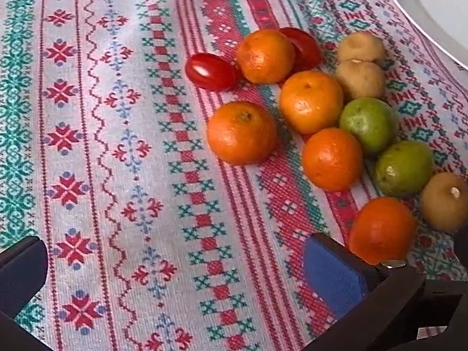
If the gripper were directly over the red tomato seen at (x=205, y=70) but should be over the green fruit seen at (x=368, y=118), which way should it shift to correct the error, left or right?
right
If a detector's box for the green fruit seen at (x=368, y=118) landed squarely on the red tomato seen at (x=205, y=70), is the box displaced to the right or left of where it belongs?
left
